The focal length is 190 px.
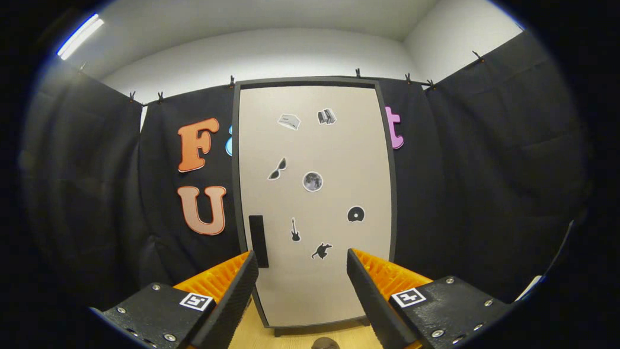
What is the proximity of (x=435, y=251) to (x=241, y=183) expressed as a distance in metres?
1.150

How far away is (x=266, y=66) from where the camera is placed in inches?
46.40

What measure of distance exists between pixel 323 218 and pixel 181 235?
2.793 feet

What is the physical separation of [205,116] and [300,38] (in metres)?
1.135

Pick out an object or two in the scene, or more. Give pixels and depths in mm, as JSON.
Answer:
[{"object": "cabinet", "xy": [314, 199], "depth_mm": 407}, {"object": "handle", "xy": [258, 241], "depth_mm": 376}]

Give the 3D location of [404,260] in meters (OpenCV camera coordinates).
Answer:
(0.538, 0.551, 0.901)

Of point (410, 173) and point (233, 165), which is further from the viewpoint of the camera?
point (410, 173)

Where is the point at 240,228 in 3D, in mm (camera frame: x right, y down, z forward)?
(-148, 134, 383)

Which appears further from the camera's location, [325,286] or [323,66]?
[323,66]

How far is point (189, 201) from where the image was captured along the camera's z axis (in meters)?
0.834

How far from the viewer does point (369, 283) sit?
0.304 feet

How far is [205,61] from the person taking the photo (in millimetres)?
1101

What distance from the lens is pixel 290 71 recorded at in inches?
47.19

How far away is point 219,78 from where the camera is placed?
1102 millimetres

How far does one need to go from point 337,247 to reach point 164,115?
1.236 m

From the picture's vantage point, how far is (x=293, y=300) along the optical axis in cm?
38.4

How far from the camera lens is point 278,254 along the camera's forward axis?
389mm

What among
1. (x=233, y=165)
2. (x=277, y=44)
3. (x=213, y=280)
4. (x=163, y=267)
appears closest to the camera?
(x=213, y=280)
